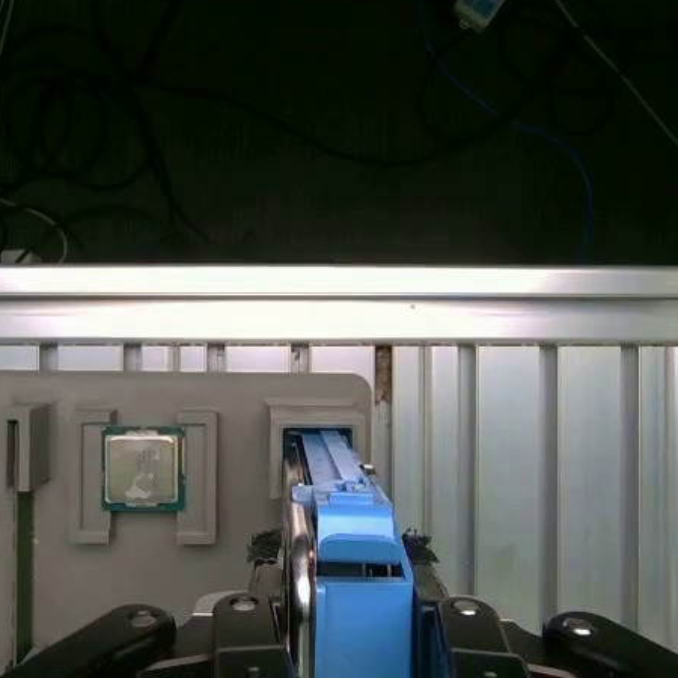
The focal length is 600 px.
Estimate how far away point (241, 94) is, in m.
1.11
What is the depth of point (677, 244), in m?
1.14
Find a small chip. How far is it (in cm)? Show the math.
Position in the image: (145, 475)
Endpoints: (144, 428), (144, 510)
Apparent size = 510 - 428 = 82 px
Actual size ≈ 3.6 cm
Distance = focal length · actual size / apparent size = 600 · 3.6 / 82 = 26.3 cm
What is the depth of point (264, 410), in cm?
27.5
